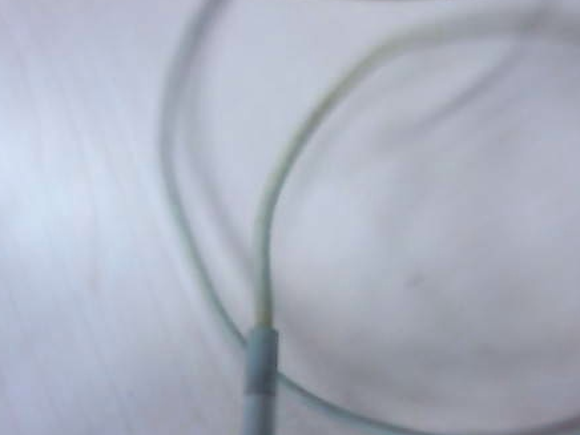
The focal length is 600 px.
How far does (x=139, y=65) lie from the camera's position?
0.668 feet

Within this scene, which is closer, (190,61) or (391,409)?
(391,409)

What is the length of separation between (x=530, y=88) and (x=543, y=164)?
0.066 ft

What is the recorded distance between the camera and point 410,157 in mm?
161

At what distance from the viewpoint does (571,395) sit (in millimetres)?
135

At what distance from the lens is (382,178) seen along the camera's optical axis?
163mm

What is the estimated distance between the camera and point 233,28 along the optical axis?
0.19m

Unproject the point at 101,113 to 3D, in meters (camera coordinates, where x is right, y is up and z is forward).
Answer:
(-0.062, 0.034, 0.206)

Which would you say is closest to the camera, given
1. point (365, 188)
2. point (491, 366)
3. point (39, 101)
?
point (491, 366)

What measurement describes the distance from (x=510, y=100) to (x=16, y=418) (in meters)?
0.17

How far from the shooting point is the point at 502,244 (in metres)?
0.15

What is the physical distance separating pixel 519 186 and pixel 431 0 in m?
0.06

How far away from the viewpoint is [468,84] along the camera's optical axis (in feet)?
0.52

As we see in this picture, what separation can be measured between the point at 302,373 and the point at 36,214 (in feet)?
0.35

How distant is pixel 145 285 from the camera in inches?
7.27

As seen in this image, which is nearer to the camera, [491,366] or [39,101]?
[491,366]

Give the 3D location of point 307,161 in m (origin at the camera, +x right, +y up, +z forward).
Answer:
(0.005, 0.016, 0.172)

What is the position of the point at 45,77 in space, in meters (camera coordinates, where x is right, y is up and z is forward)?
(-0.086, 0.049, 0.219)

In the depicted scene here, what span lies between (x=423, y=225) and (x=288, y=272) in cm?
3.9

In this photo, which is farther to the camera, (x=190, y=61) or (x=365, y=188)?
(x=190, y=61)

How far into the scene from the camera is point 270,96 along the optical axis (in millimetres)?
182

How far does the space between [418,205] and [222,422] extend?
0.08 meters

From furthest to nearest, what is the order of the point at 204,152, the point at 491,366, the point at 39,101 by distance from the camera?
the point at 39,101 → the point at 204,152 → the point at 491,366
